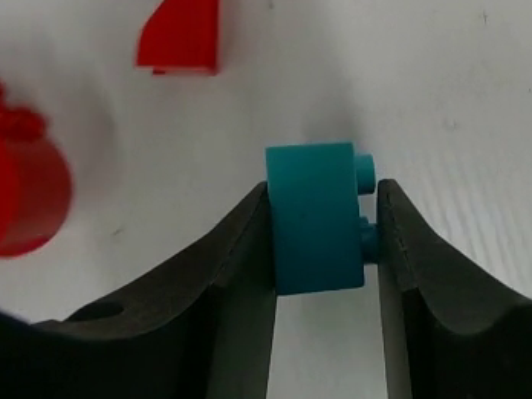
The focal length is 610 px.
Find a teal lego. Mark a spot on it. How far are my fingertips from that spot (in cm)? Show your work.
Where the fingertips would meet: at (330, 195), depth ≈ 14.9 cm
Teal lego: at (315, 181), depth ≈ 13.6 cm
Ahead = object depth - fingertip depth = 13.6 - 14.9 = -1.3 cm
Right of the fingertips ≈ -0.3 cm
Down from the fingertips ≈ -0.5 cm
Total distance = √(ahead² + right² + down²) = √((-1.3)² + (-0.3)² + (-0.5)²) = 1.4 cm
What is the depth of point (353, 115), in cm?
17.9
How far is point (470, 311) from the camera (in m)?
0.072
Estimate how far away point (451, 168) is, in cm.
17.8
